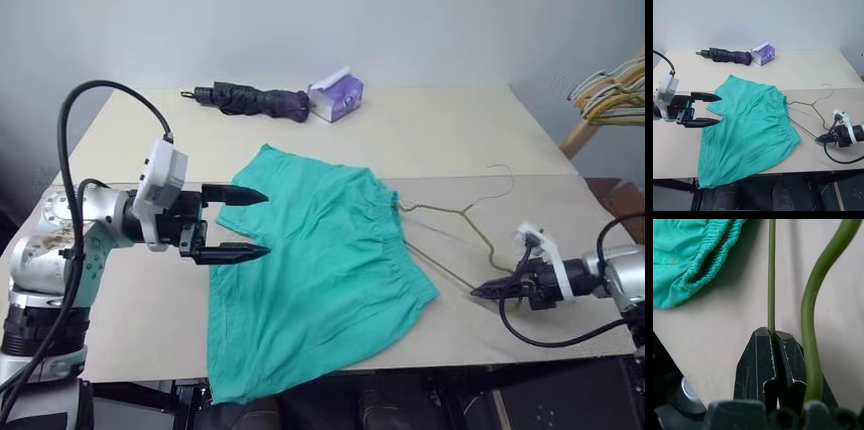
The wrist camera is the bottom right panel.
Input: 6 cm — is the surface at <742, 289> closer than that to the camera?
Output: no
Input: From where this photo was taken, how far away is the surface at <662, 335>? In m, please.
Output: 0.196 m
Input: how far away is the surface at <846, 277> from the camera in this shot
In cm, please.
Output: 10.6 cm
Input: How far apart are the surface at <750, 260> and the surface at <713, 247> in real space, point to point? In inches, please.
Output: 1.2 in
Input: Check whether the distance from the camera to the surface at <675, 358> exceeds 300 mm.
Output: no
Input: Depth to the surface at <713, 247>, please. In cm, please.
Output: 13.2 cm
